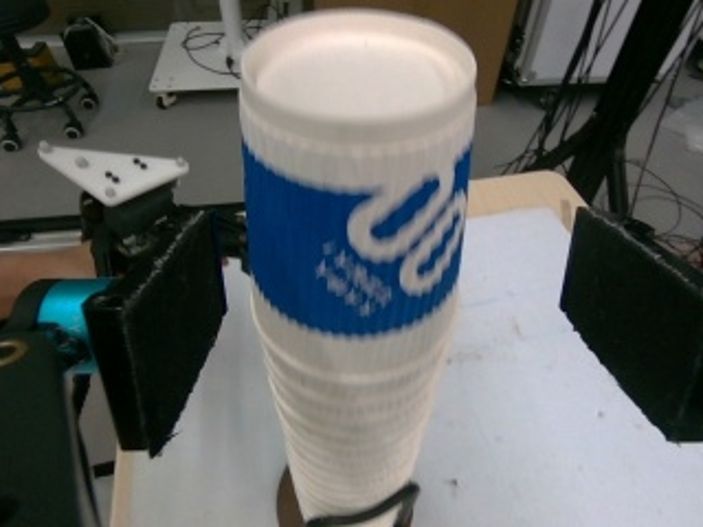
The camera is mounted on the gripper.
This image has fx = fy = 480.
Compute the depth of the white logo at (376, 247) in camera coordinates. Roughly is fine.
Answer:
5 inches
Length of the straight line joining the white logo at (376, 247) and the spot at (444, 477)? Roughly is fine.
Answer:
13 inches
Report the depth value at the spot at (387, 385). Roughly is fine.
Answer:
6 inches
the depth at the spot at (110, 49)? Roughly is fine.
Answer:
86 inches
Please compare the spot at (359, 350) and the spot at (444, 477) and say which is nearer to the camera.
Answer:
the spot at (359, 350)
